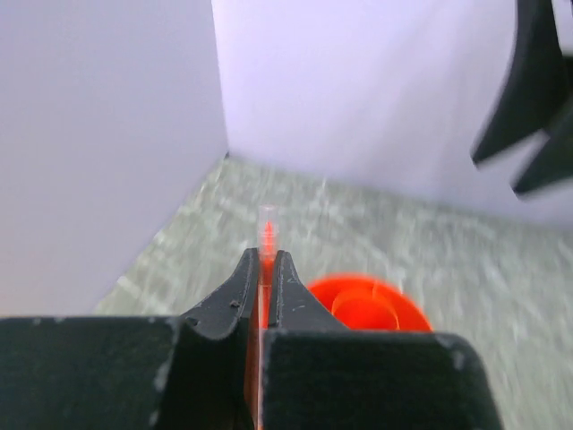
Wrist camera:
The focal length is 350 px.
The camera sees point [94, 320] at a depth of 3.5 centimeters.
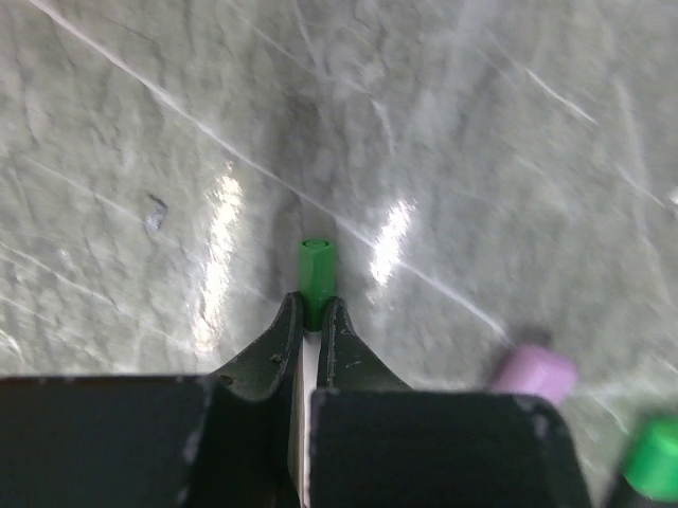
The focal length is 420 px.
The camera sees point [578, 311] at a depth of 16.7 centimeters.
